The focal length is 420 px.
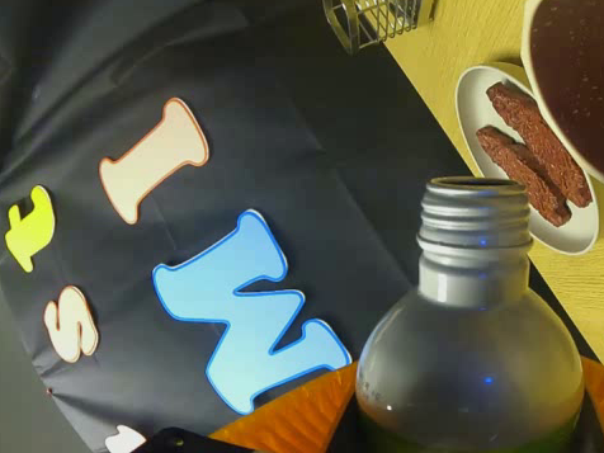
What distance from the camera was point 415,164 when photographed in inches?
24.23

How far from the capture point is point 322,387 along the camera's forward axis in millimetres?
125

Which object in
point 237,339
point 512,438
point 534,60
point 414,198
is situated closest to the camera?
point 512,438

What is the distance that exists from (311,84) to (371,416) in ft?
2.202

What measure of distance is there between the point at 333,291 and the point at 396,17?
44.9cm

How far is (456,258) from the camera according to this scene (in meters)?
0.091

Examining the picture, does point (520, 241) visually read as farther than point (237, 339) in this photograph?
No

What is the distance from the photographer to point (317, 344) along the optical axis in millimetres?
637

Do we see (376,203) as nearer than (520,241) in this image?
No

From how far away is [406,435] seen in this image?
92 mm

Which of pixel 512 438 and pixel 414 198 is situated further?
pixel 414 198

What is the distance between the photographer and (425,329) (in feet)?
0.313

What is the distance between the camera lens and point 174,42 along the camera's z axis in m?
0.799

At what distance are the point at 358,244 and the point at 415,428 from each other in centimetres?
54.6

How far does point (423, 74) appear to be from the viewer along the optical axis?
0.462 m

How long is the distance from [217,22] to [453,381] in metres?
0.883

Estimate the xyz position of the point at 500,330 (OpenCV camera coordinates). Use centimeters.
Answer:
(4.5, 2.9, 8.7)

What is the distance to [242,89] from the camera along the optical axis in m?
0.727

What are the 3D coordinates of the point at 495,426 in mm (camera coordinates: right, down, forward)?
(40, 56, 80)

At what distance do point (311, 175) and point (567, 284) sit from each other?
0.426m

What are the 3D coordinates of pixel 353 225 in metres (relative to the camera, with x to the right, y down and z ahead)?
(0.078, -0.002, 0.636)

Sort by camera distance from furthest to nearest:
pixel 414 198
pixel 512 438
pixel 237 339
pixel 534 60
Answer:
pixel 237 339 → pixel 414 198 → pixel 534 60 → pixel 512 438

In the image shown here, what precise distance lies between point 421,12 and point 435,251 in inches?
14.04
